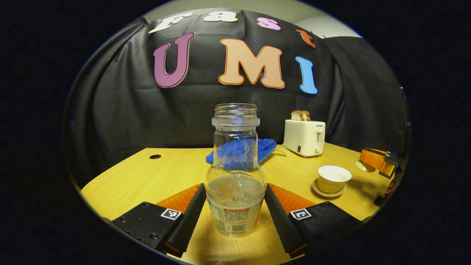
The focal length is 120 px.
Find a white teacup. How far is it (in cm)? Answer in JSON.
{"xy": [326, 184], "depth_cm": 15.7}
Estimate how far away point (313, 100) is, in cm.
56.2
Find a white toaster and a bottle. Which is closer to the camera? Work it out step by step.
White toaster: at (304, 133), depth: about 38.9 cm
Bottle: at (236, 183), depth: about 9.0 cm
Depths: 9.0 < 38.9
Closer: bottle
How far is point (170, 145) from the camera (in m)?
0.513
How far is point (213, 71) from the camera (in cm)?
43.0
